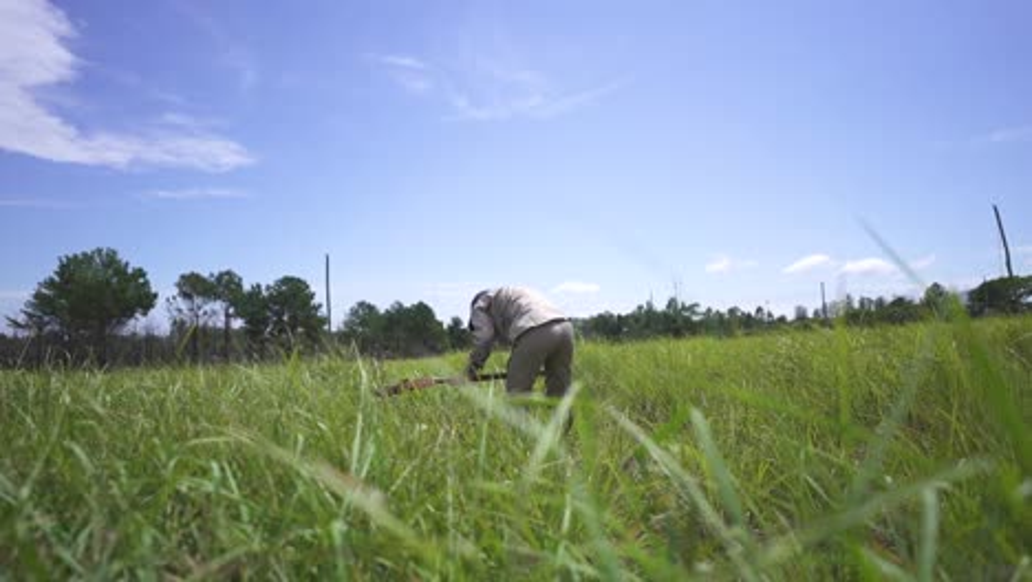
Camera distance of the digging tool? Round it. 473 cm
